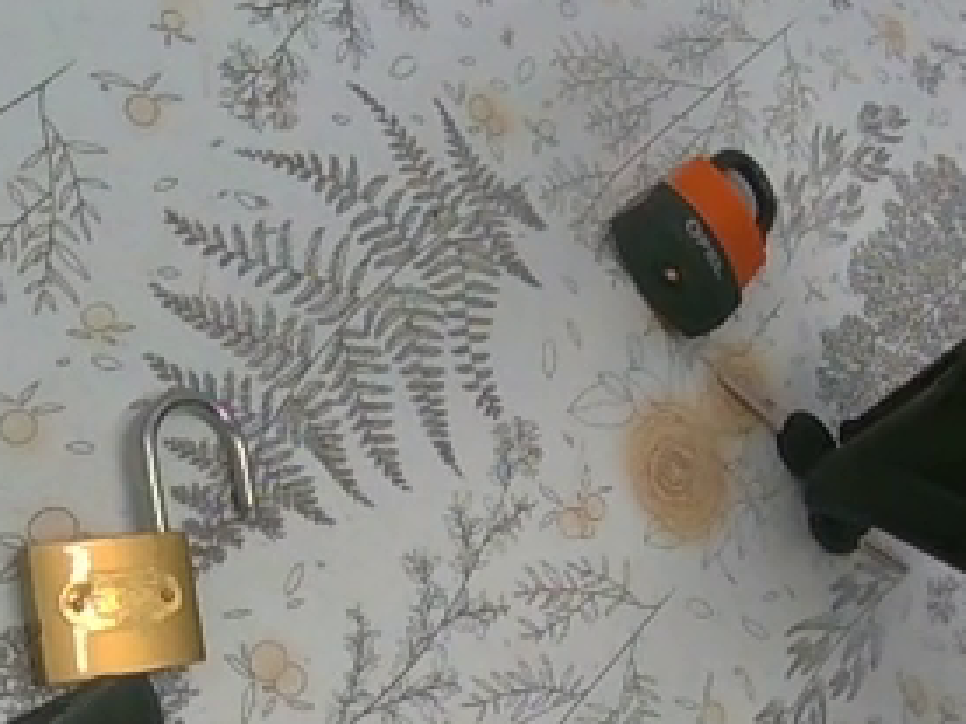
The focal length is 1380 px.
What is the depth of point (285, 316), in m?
0.35
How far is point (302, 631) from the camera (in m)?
0.34
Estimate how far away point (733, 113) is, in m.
0.47
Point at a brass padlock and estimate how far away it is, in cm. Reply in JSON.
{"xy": [113, 599], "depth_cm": 30.3}
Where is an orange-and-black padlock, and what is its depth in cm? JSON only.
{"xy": [694, 236], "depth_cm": 41.6}
